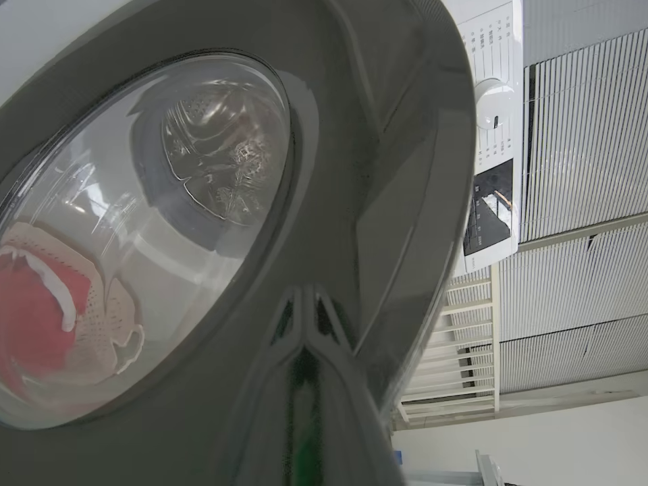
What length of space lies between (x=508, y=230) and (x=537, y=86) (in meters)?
0.884

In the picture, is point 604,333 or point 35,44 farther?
point 604,333

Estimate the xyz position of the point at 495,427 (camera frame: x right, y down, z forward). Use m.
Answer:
(1.067, 1.150, 2.075)

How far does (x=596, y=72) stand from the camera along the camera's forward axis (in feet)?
3.422

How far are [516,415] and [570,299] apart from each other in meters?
0.877

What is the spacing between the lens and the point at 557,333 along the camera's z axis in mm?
1861

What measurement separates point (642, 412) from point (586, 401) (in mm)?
262

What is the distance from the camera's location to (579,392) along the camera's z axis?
2.049 meters

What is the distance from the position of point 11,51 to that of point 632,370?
9.517 feet

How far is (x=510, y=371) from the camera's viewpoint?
2.089 metres

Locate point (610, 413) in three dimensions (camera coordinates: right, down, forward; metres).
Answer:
(1.647, 0.981, 1.888)

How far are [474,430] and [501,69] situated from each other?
235.5 cm

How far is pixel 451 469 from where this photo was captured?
1.969 meters

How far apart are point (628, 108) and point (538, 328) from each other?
1.220 meters

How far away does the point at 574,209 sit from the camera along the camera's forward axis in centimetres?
135.0

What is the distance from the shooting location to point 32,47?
11.77 inches

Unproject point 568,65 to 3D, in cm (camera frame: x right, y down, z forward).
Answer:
(79.0, -57.4, 104.1)

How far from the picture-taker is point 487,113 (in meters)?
0.362

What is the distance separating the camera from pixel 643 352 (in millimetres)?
1879
